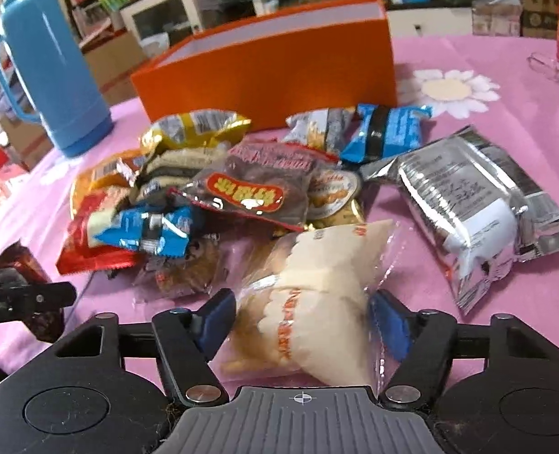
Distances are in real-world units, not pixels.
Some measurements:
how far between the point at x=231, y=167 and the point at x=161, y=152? Approximately 8 centimetres
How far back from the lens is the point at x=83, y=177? Approximately 32 centimetres
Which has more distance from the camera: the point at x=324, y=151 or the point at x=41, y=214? The point at x=41, y=214
